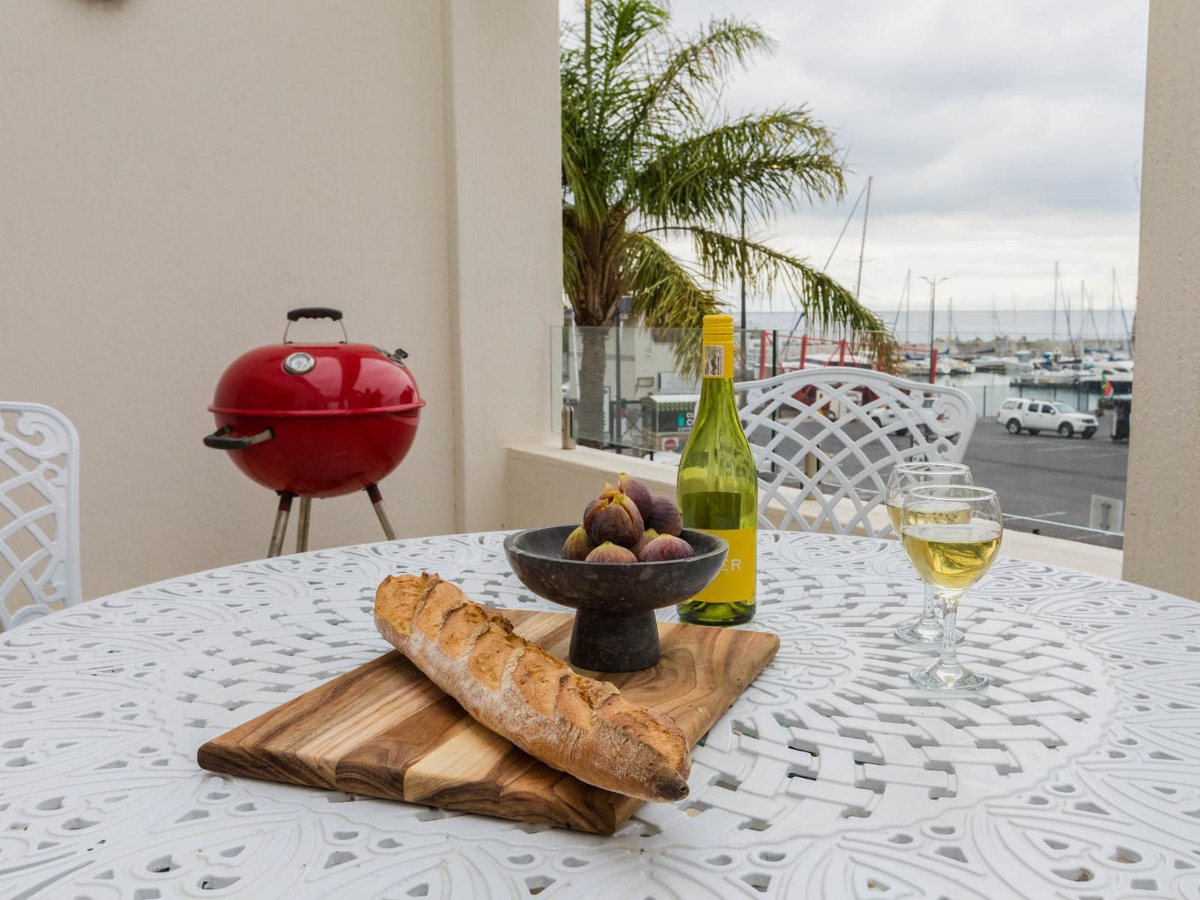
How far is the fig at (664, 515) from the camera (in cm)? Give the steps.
Opposite edges: (664, 495), (664, 534)
Physical span: about 4.1 cm
Span in pixels = 534 - 495 = 39 px
Focal length: about 950 px
Depth = focal length * physical span / span in pixels = 950 * 4.1 / 39 = 99.9 cm
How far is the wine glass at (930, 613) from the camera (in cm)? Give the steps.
Opposite edges: (933, 461), (899, 639)
Physical span: about 20.7 cm
Span in pixels = sqrt((933 - 899)^2 + (639 - 461)^2) = 181 px
Depth = focal length * physical span / span in pixels = 950 * 20.7 / 181 = 108.6 cm
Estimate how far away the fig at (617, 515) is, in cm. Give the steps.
Opposite edges: (583, 519), (643, 519)
Physical span: about 5.8 cm
Span in pixels = 643 - 583 = 60 px
Depth = focal length * physical span / span in pixels = 950 * 5.8 / 60 = 91.8 cm
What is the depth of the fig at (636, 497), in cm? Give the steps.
Opposite edges: (620, 473), (650, 512)
Physical span: about 5.3 cm
Span in pixels = sqrt((650 - 620)^2 + (512 - 473)^2) = 49 px
Depth = focal length * physical span / span in pixels = 950 * 5.3 / 49 = 102.8 cm
